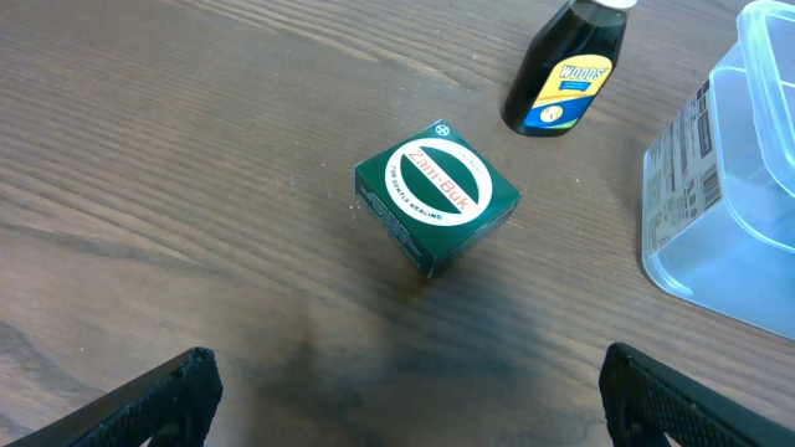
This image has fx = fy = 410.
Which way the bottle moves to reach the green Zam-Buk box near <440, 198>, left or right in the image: left.
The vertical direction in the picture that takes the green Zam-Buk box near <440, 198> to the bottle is up.
